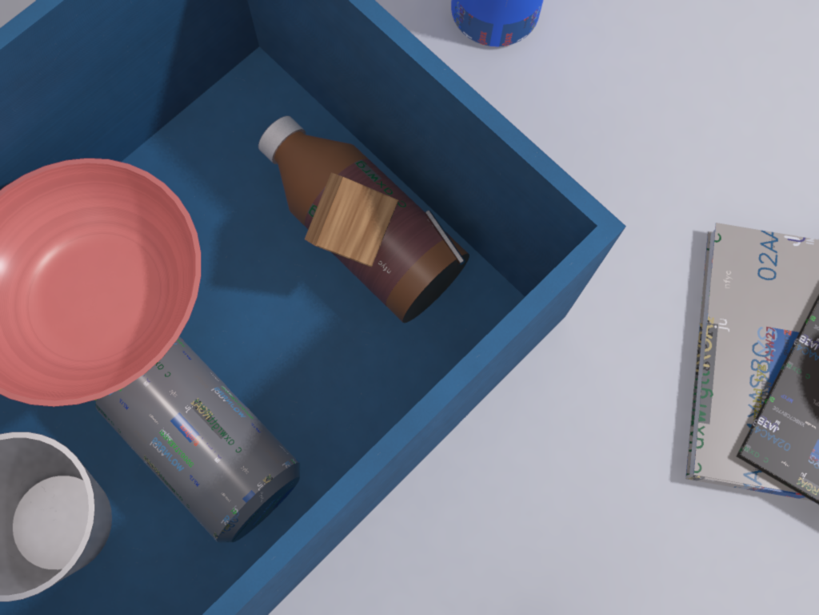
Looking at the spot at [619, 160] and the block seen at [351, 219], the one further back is the spot at [619, 160].
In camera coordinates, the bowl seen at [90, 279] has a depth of 56 cm.
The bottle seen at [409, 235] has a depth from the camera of 57 cm.
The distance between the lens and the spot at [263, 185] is 64 cm.
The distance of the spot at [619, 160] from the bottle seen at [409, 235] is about 18 cm.
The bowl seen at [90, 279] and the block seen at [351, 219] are 16 cm apart.
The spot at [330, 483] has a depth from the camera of 59 cm.
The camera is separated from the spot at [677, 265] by 63 cm.
